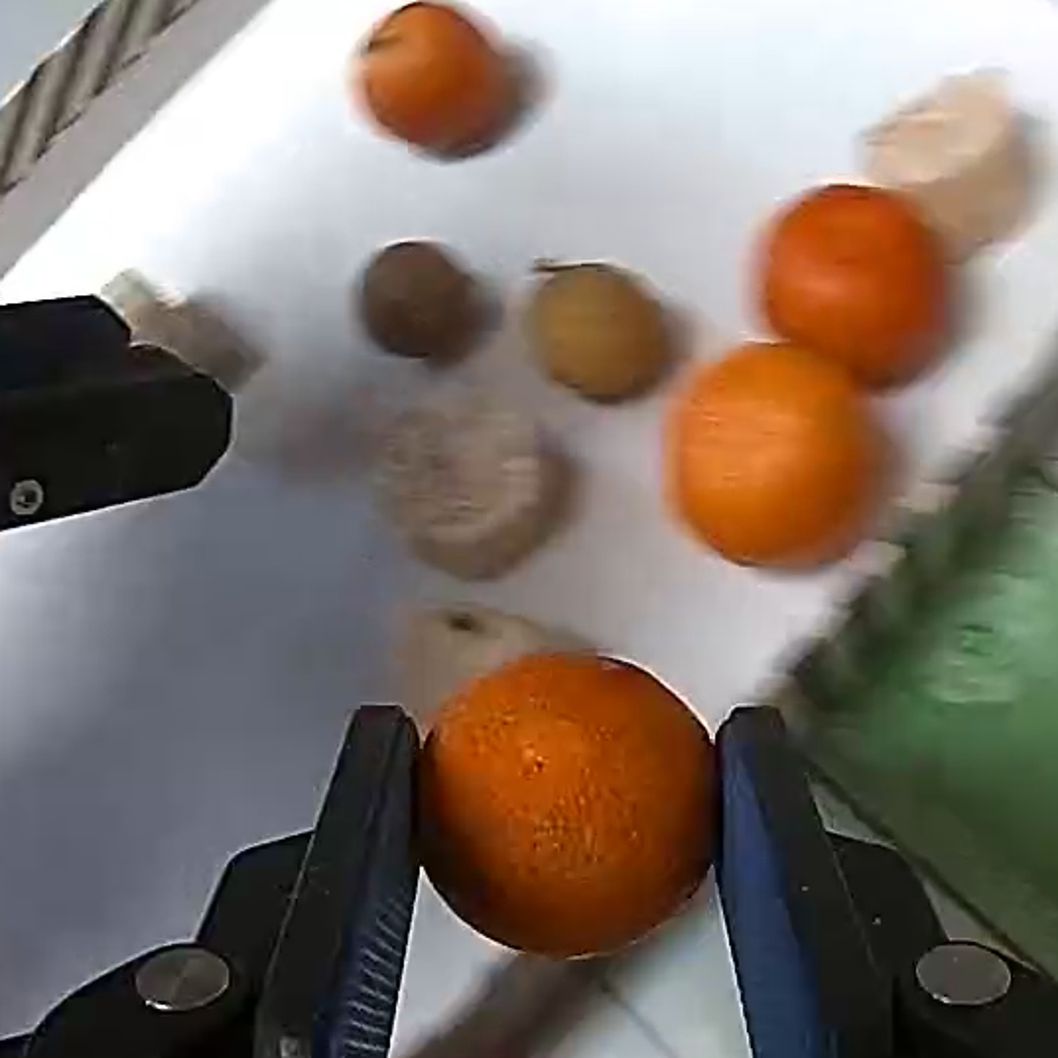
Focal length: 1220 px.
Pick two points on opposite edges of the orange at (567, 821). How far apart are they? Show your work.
Actual size ≈ 3.0 cm
Opposite edges: (567, 651), (567, 958)
Size in pixels = 958 - 651 = 307 px
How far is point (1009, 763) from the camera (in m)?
0.167
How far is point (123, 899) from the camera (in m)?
0.205
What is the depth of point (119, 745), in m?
0.219
